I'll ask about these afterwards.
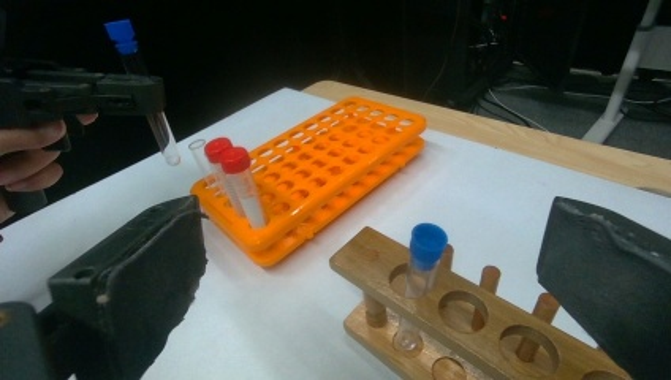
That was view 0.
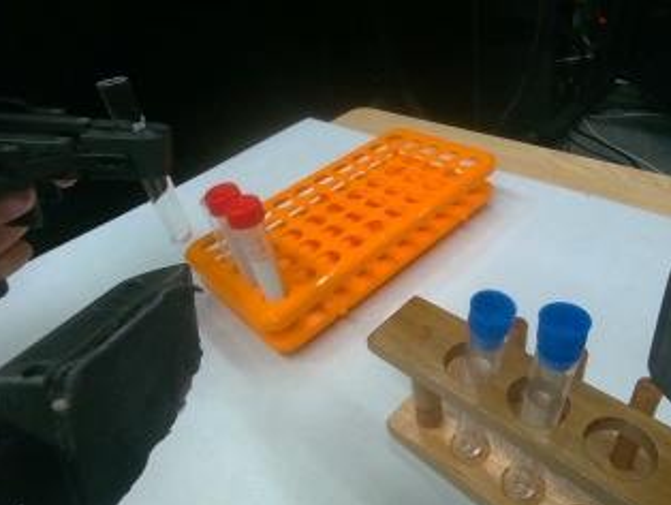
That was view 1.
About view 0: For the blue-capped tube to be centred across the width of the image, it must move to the right.
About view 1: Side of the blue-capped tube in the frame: right.
